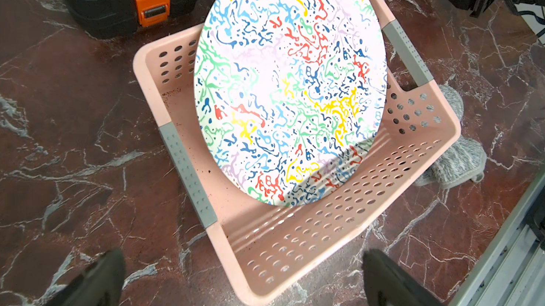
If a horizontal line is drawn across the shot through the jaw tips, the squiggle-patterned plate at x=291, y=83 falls above it.
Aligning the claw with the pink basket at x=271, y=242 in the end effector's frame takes 3.0 centimetres to the right and 13.1 centimetres down.
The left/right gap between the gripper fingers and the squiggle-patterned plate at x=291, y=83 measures 5.4 centimetres to the right.
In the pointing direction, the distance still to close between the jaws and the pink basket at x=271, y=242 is 11.0 centimetres.
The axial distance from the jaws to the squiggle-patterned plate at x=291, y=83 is 19.8 centimetres.
